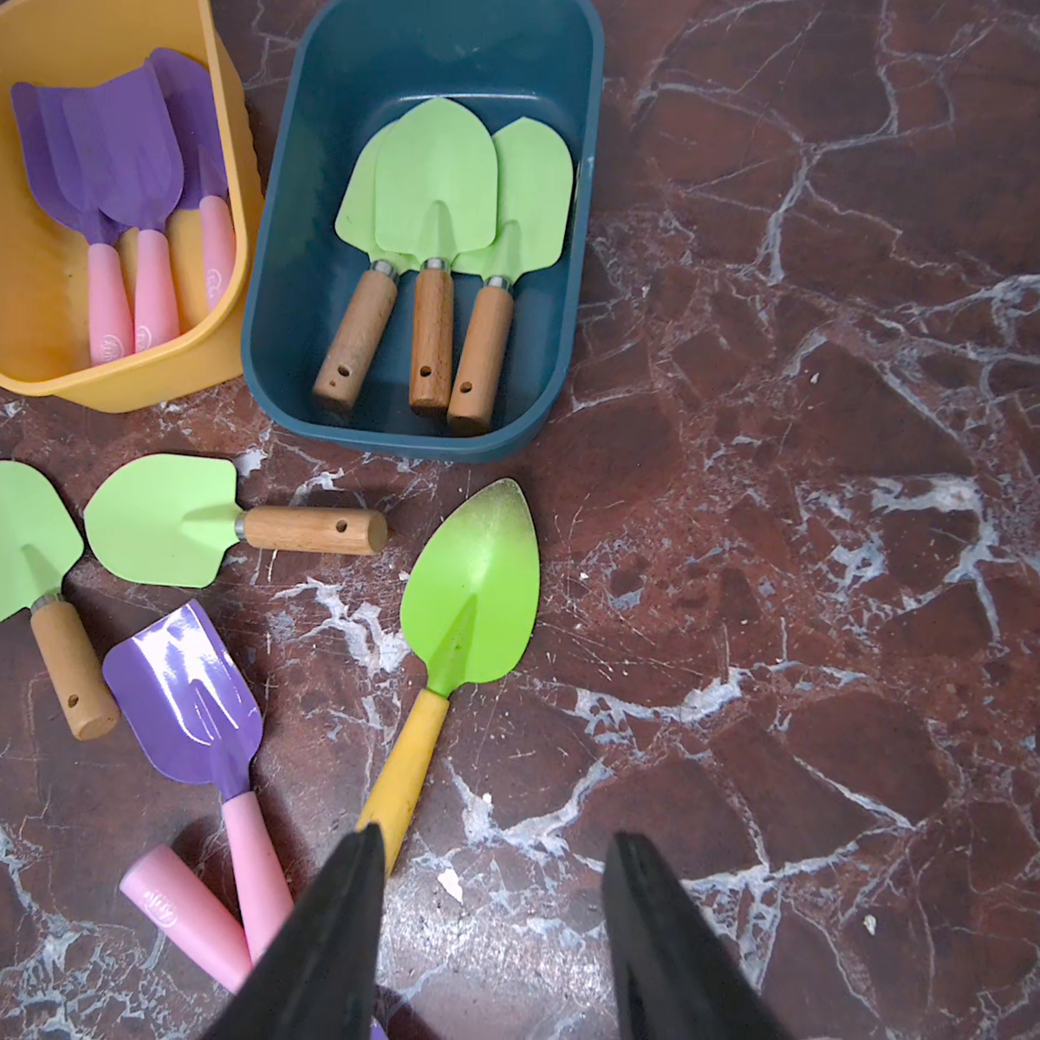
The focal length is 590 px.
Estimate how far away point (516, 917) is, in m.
0.29
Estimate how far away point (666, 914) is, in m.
0.07
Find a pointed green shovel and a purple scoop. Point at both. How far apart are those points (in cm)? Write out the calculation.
Pointed green shovel: at (471, 590), depth: about 32.1 cm
Purple scoop: at (177, 684), depth: about 32.1 cm
Difference in the image plane: about 16.9 cm
Depth difference = 32.1 - 32.1 = 0.0 cm
Total distance = sqrt(difference in the image plane^2 + depth difference^2) = sqrt(16.9^2 + 0.0^2) = 16.9 cm
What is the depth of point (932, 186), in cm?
32.7
